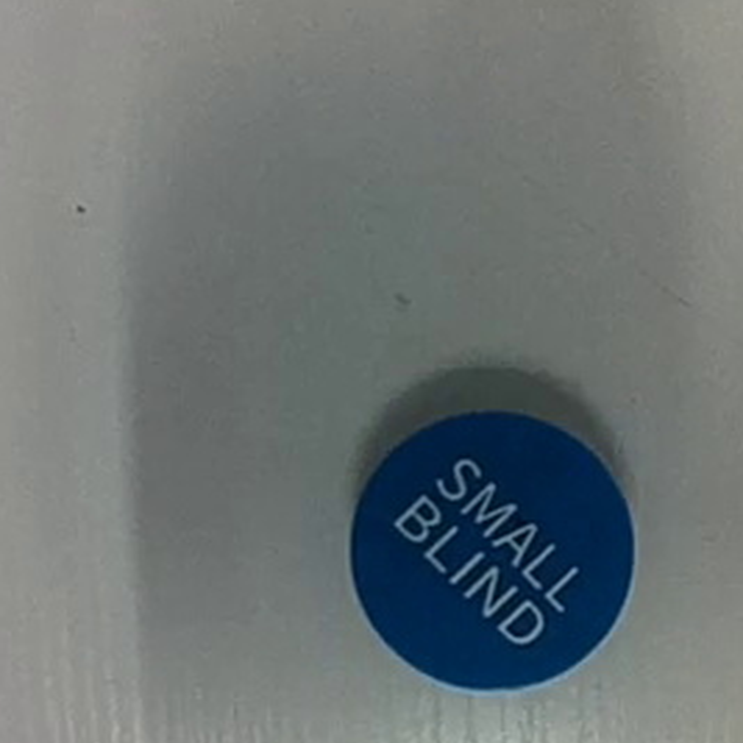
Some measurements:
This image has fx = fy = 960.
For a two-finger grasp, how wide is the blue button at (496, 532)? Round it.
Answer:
2 inches
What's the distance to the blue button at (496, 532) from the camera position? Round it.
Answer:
7 inches
